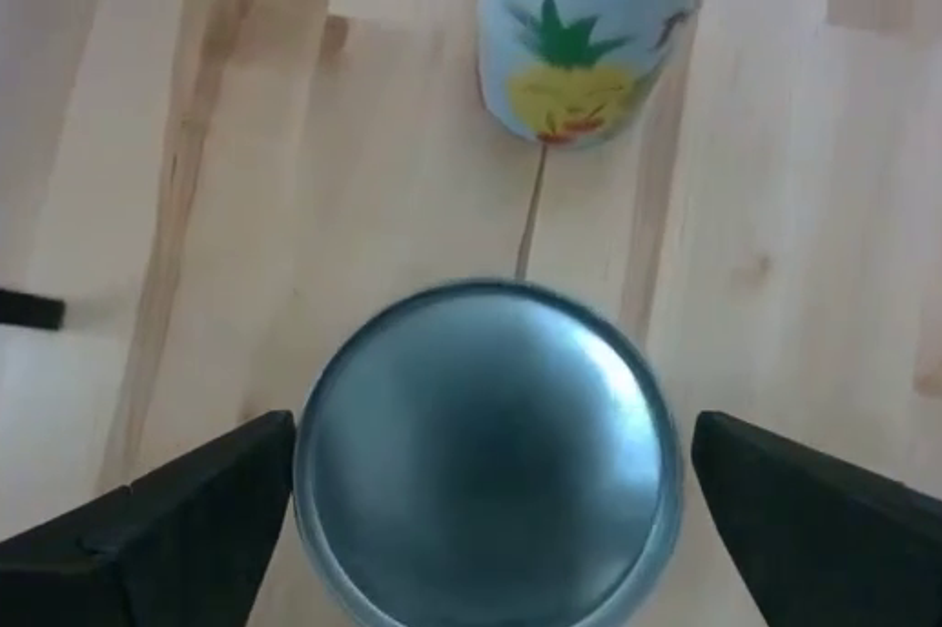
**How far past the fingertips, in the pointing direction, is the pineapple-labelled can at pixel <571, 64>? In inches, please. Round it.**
Close to 3 in.

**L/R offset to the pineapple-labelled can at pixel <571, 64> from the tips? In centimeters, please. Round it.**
Should be 2 cm right.

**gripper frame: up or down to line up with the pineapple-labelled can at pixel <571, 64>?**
It's up in the gripper's frame.

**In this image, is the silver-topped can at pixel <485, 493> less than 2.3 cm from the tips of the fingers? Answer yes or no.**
Yes.

